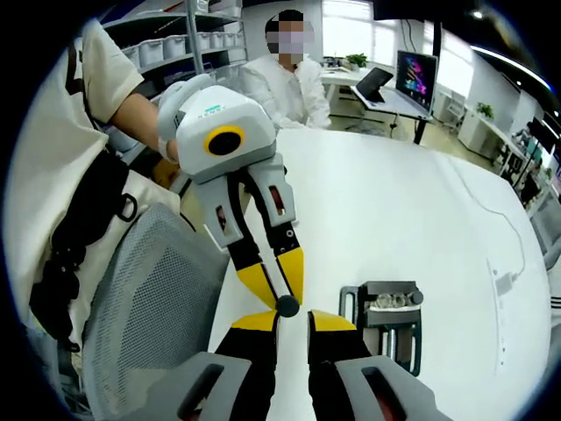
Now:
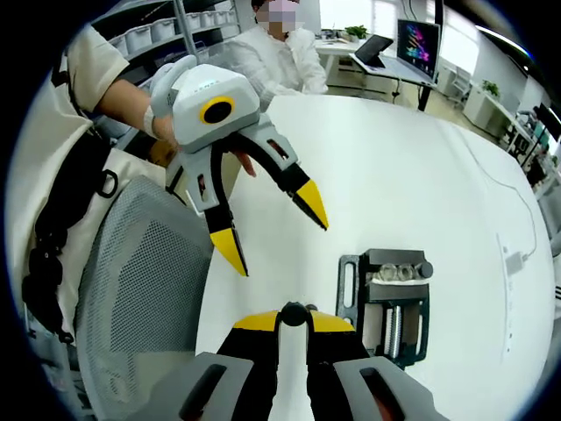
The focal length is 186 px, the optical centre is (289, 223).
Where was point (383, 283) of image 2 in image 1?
[379, 310]
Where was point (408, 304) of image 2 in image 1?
[402, 328]
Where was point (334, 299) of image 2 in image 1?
hidden
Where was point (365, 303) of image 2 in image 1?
[364, 328]
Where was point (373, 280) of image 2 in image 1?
[371, 307]
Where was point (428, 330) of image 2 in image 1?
[421, 349]
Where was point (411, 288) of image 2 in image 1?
[404, 313]
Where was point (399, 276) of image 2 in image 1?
[393, 304]
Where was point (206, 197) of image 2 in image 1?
[231, 236]
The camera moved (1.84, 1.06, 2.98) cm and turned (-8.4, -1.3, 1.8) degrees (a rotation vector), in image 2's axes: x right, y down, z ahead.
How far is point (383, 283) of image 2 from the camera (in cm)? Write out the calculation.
Same point in image 1: (379, 310)
Lens distortion: too large to triangulate
Depth by eye ≈ 17.5 cm
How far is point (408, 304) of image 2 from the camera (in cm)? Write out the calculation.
Same point in image 1: (402, 328)
Lens distortion: too large to triangulate
Depth by eye ≈ 17.4 cm
